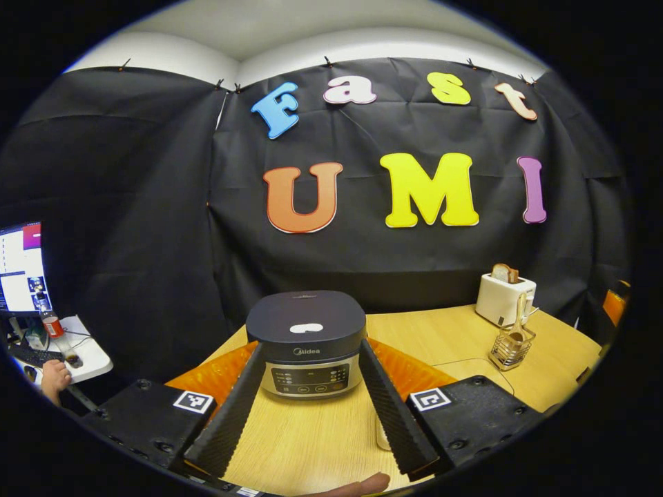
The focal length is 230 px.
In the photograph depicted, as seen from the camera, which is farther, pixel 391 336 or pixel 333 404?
pixel 391 336

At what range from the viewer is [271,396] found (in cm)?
32.2

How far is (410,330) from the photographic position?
0.596m

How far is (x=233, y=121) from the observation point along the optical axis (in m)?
0.820

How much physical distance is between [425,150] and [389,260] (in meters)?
0.452

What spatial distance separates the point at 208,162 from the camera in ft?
2.661

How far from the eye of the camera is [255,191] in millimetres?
802

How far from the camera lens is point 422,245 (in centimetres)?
69.1

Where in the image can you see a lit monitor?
(13, 268)

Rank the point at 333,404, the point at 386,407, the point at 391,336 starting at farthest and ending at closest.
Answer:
1. the point at 391,336
2. the point at 333,404
3. the point at 386,407

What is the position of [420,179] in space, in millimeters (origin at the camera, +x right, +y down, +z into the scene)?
(299, -261, 658)

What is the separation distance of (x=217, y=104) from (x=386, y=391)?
1.327m

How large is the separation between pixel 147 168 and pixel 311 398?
3.250 feet

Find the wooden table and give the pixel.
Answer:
(304,442)

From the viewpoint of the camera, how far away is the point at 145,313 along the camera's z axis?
576 mm

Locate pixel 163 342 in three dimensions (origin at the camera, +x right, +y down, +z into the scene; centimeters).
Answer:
(-66.8, 43.1, 61.2)

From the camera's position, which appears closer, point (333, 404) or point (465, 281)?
point (333, 404)

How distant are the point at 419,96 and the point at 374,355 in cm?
94.5

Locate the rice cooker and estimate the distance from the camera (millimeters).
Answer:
[306, 343], 270 millimeters

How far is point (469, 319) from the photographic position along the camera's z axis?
59.6 cm
